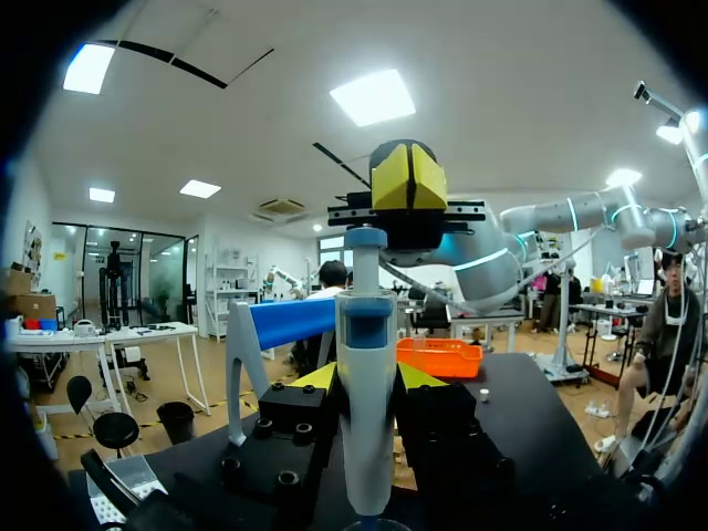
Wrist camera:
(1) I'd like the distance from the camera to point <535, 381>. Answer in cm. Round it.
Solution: 50 centimeters.
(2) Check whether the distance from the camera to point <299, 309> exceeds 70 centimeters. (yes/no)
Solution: No.
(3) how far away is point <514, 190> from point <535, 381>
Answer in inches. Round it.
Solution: 157 inches.
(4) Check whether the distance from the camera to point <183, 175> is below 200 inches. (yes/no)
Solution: Yes.
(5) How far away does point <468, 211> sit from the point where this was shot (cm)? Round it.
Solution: 18 centimeters.
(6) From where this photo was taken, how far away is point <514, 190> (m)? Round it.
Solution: 3.33 meters.
